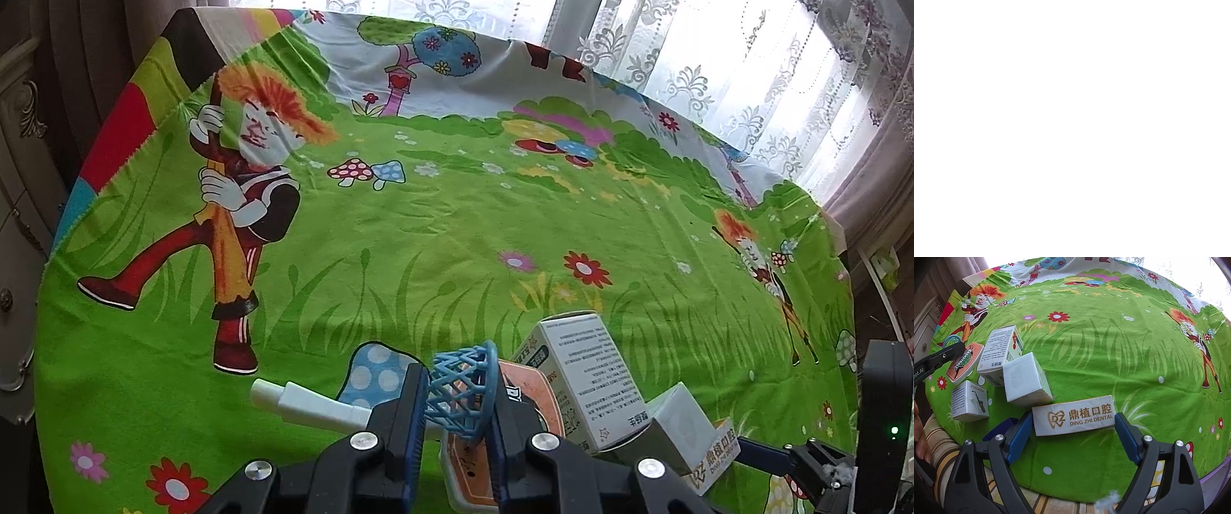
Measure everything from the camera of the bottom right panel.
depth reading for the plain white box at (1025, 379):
9.6 centimeters
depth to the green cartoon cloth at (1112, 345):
16.0 centimeters
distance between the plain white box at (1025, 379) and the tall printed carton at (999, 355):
4.9 centimeters
